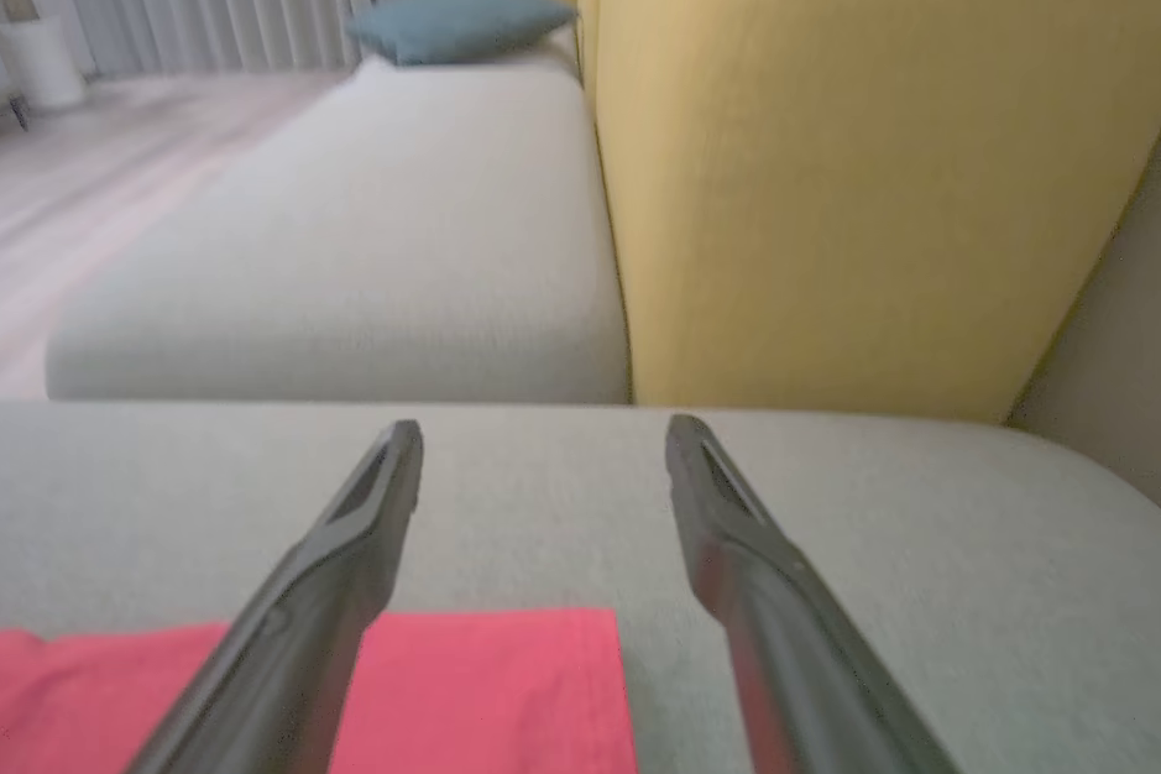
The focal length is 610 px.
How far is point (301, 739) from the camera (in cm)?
6.1
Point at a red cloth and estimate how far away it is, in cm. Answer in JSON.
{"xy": [487, 696], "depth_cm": 21.4}
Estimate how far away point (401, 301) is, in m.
0.553
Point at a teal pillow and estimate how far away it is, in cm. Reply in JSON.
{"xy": [443, 26], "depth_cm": 140.8}
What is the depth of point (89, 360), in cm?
54.9
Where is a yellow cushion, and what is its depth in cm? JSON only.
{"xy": [888, 63], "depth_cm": 33.8}
